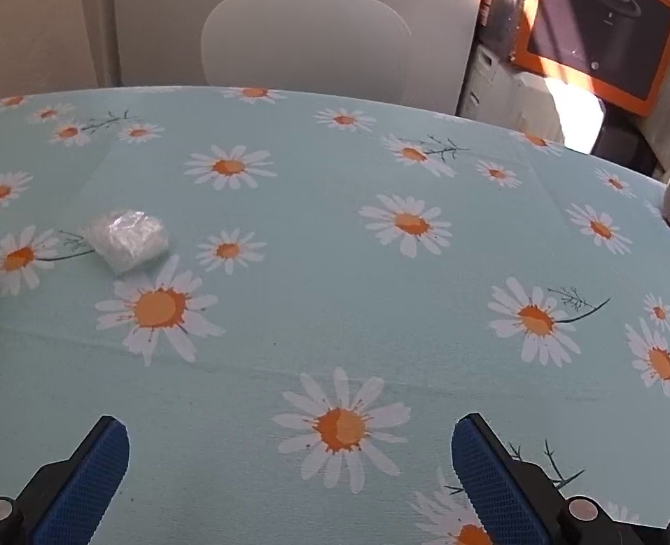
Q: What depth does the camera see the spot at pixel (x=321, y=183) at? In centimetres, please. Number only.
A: 29
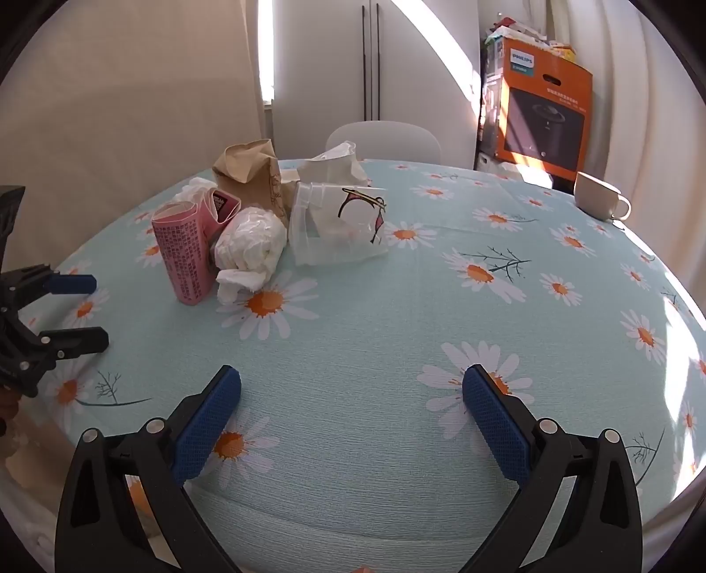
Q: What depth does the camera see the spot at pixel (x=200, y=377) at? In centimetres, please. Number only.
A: 12
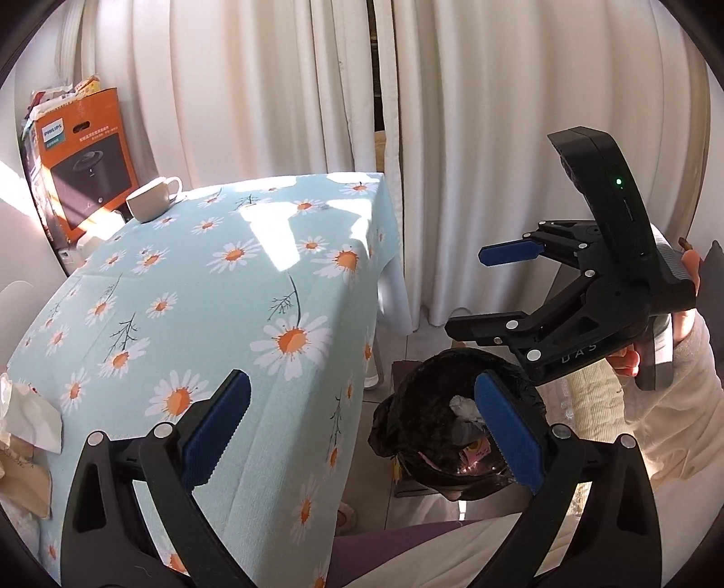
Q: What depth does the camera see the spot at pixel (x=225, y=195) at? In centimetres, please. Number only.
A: 47
